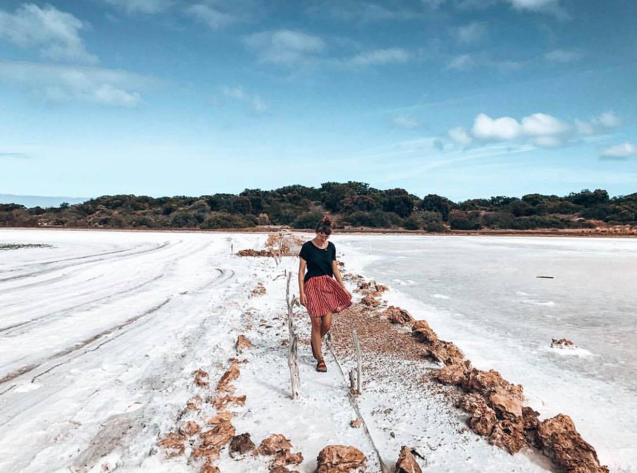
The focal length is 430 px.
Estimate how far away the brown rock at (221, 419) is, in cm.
359.8
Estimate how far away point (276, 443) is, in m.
3.137
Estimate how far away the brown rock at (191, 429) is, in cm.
341.0
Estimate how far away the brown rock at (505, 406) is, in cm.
362.5
